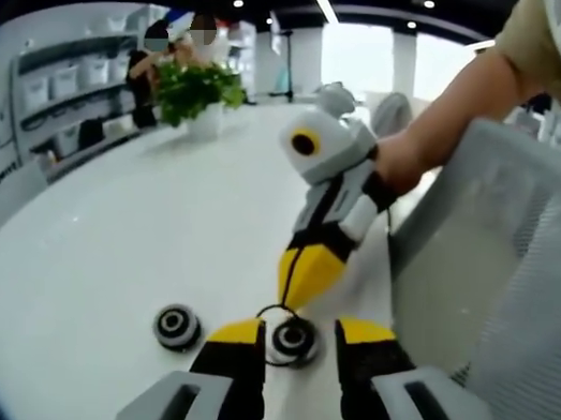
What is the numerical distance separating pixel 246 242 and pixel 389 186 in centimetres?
17.7

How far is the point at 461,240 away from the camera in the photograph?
17.4 cm

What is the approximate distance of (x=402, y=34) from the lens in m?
3.382

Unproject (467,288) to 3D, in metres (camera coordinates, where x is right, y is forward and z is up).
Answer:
(0.166, 0.145, -0.071)

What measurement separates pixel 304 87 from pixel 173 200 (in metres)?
5.188

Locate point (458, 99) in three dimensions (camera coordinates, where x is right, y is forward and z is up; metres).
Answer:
(0.192, 0.172, 0.125)

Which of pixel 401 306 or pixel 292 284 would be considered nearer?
pixel 292 284

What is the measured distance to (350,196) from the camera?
168 millimetres

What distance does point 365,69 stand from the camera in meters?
4.078

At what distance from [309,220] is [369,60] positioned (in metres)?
5.337

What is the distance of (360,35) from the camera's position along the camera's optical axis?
146.48 inches

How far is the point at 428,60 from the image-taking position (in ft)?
11.263

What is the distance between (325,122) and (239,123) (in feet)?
3.010

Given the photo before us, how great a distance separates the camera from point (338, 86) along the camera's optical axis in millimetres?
183

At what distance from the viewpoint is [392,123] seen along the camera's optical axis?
793 mm

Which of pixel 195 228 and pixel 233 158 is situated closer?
pixel 195 228

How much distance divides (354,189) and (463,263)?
0.134 metres

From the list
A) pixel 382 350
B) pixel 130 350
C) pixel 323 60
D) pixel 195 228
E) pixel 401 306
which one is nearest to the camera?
pixel 382 350

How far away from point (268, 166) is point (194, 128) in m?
0.441

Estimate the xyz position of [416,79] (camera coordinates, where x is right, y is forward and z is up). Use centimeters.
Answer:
(293.6, 378.7, 291.9)

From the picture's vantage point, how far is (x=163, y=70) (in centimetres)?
63.1

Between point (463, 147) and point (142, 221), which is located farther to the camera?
point (142, 221)

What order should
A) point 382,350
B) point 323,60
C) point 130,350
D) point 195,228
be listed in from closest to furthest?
point 382,350, point 130,350, point 195,228, point 323,60
